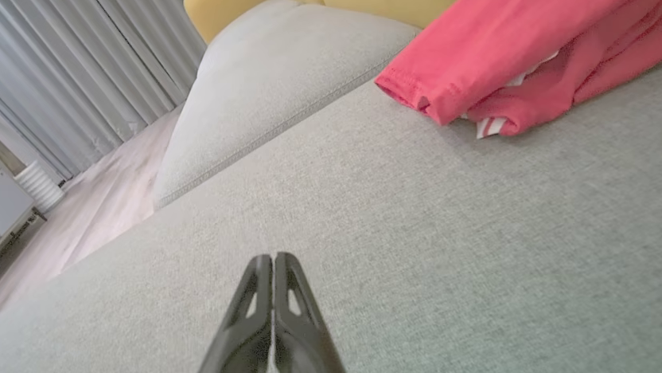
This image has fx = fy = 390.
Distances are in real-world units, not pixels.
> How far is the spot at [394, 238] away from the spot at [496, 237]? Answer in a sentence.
From the spot at [394, 238] to the spot at [496, 237] it is 5.0 centimeters.
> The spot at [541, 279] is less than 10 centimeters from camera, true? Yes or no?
No
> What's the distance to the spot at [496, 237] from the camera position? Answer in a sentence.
The range from the camera to the spot at [496, 237] is 19.5 centimeters.
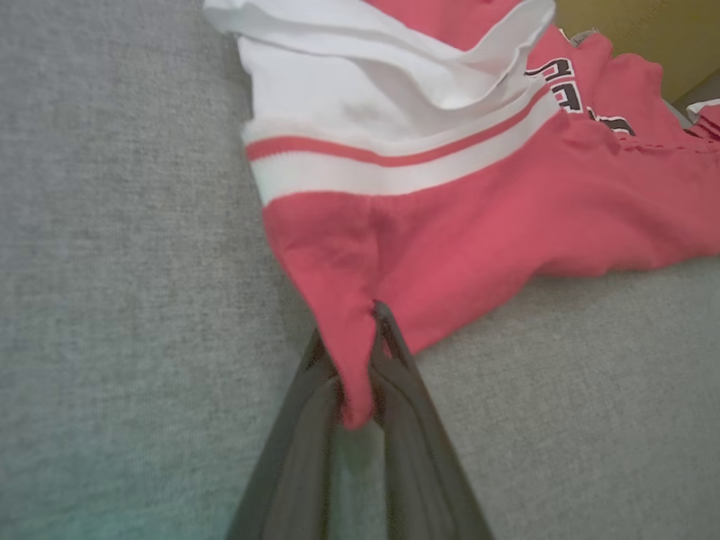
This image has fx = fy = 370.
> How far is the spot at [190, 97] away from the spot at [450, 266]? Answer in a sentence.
From the spot at [190, 97] to the spot at [450, 266] it is 9.4 centimeters.
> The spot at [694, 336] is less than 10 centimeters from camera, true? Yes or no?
No
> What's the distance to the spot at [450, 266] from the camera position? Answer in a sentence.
The range from the camera to the spot at [450, 266] is 11.3 centimeters.
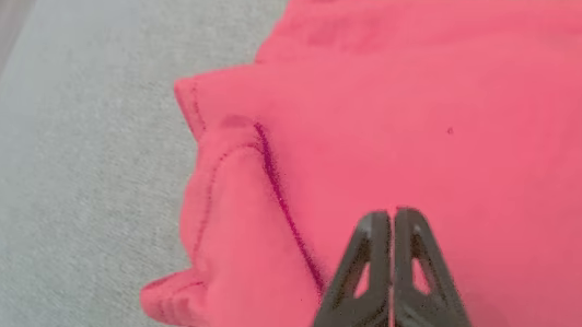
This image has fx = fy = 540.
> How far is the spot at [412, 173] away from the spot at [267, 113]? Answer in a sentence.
From the spot at [412, 173] to the spot at [267, 113] it is 6.0 centimeters.
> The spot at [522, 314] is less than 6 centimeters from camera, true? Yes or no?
No
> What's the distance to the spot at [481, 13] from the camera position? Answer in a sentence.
The range from the camera to the spot at [481, 13] is 15.6 centimeters.
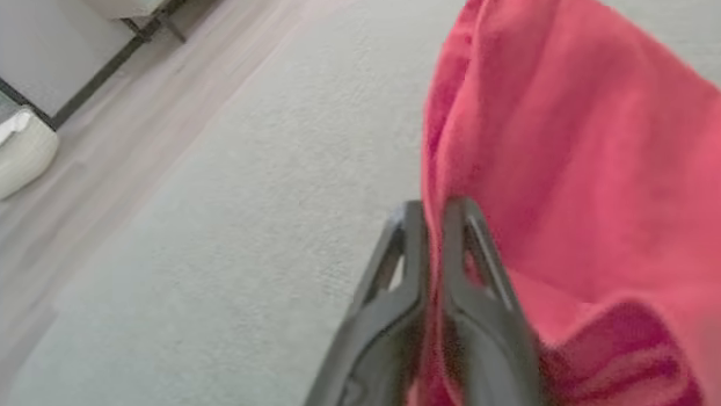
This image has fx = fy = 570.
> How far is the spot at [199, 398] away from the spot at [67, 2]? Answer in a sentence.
From the spot at [199, 398] to the spot at [67, 2] it is 201.3 centimeters.
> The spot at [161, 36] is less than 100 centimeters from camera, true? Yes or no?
No
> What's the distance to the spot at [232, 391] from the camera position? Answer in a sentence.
The range from the camera to the spot at [232, 391] is 30.8 centimeters.
